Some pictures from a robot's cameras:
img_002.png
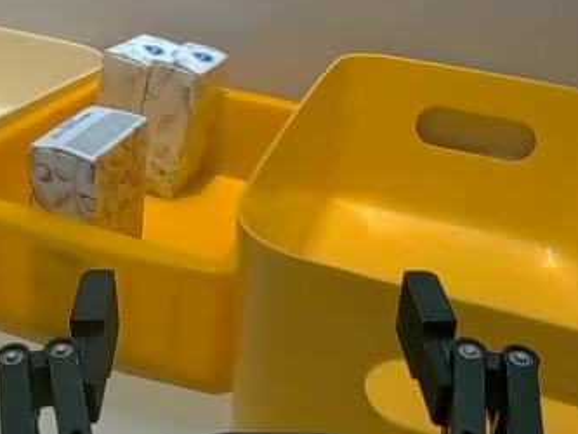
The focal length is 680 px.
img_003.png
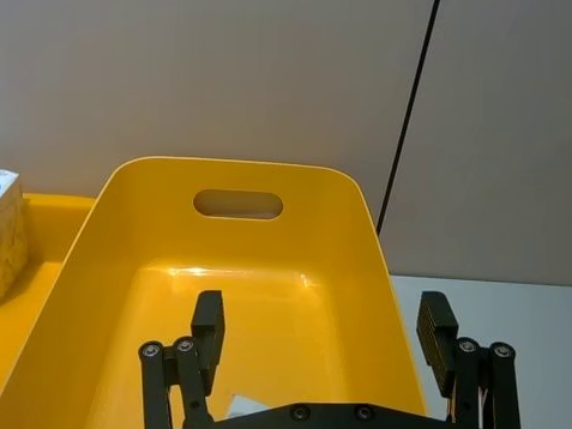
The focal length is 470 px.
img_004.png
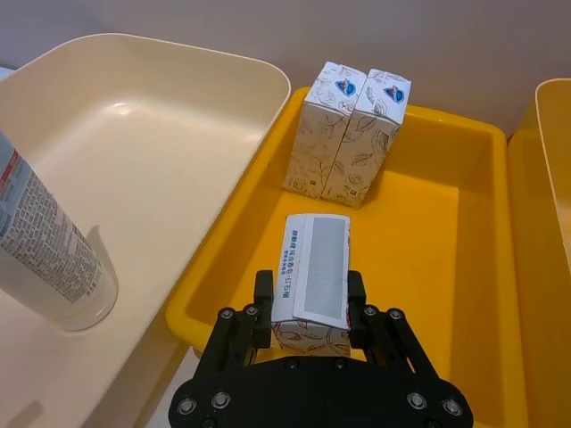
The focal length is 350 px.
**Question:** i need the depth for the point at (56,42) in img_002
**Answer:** 0.544 m

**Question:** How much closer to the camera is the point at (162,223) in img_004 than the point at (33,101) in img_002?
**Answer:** 0.111 m

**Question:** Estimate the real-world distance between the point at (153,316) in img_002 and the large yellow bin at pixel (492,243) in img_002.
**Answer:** 0.278 m

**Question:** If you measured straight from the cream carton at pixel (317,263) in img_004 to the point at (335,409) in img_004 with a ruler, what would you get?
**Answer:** 0.066 m

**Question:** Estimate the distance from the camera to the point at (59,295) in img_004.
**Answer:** 0.206 m

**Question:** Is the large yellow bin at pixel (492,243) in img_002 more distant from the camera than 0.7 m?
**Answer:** No

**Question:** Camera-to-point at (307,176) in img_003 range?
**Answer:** 0.413 m

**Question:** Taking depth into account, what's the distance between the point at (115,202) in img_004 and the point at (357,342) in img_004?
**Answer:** 0.264 m

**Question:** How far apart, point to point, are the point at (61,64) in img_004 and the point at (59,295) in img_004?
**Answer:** 0.262 m

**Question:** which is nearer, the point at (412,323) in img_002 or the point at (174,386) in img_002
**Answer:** The point at (412,323) in img_002

